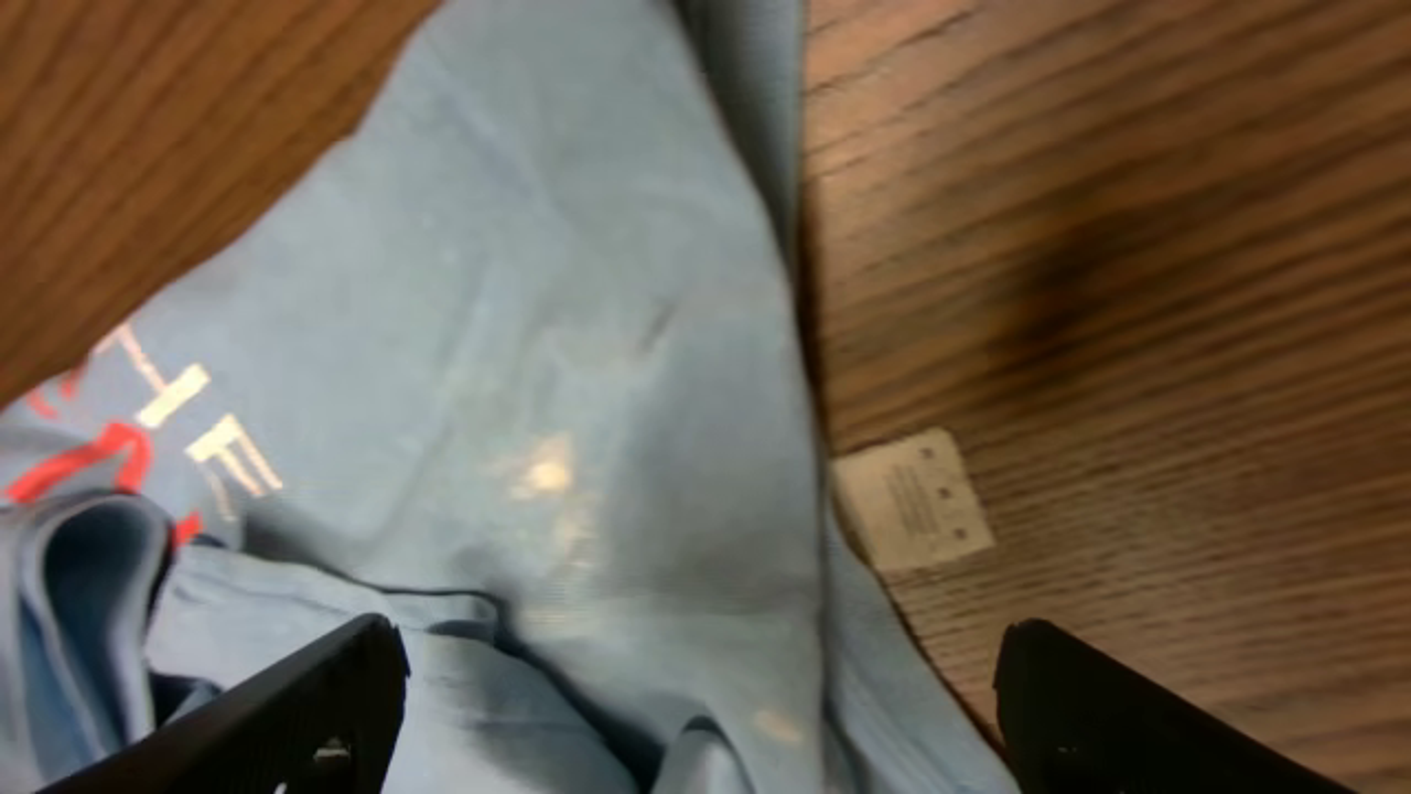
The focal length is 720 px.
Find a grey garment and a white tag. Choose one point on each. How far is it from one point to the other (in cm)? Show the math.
Grey garment: at (488, 409), depth ≈ 16.0 cm
White tag: at (913, 508), depth ≈ 14.2 cm
Gap in the image plane ≈ 9.2 cm
Depth gap = 16.0 - 14.2 = 1.8 cm
Distance = √(gap in the image plane² + depth gap²) = √(9.2² + 1.8²) = 9.4 cm
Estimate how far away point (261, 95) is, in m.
0.16
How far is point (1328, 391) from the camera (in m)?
0.11
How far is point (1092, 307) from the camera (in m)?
0.12
